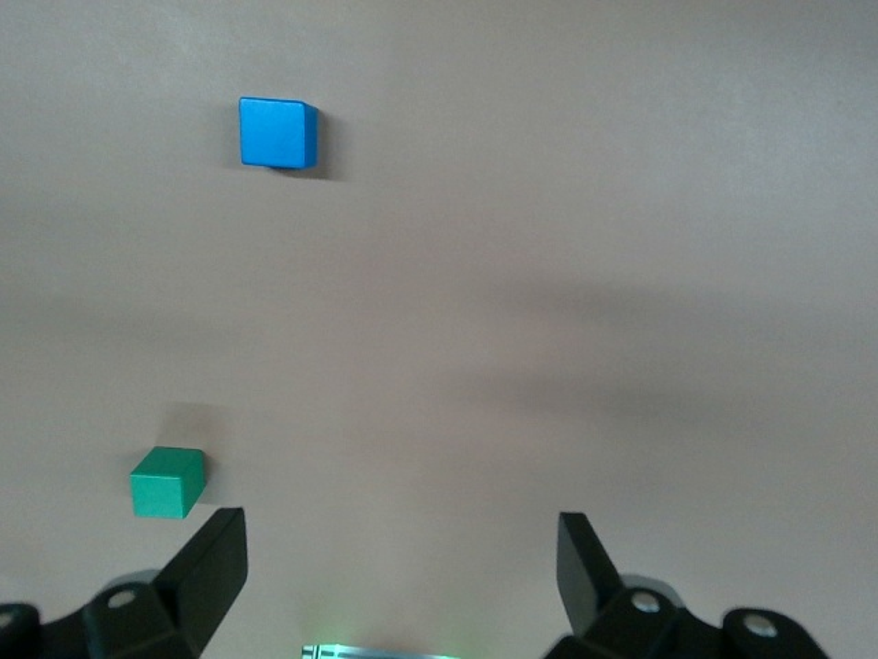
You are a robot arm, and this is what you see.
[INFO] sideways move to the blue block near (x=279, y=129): Left: 11.1cm.
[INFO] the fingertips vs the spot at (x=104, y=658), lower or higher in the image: Higher.
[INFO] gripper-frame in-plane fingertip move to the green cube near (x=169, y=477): Left: 24.7cm, down: 11.8cm.
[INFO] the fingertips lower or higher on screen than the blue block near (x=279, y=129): Lower.
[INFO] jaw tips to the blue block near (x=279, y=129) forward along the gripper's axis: 26.2cm.
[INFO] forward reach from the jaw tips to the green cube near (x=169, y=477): 33.0cm.
